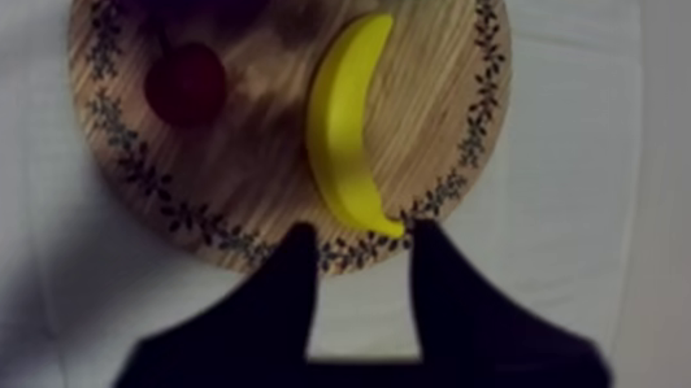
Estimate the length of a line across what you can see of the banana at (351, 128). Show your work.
Actual span ~ 12.2 cm
Edge pixels: (346, 27), (356, 227)
Apparent span = sqrt((356 - 346)**2 + (227 - 27)**2) = 200 px
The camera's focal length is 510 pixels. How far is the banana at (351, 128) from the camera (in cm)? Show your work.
Distance from the camera = focal length * actual span / apparent span = 510 * 12.2 / 200 = 31.1 cm
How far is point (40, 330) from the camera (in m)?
0.249
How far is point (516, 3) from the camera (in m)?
0.381
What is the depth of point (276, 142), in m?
0.307
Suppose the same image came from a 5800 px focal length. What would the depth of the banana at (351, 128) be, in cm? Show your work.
Distance from the camera = focal length * actual span / apparent span = 5800 * 12.2 / 200 = 353.8 cm
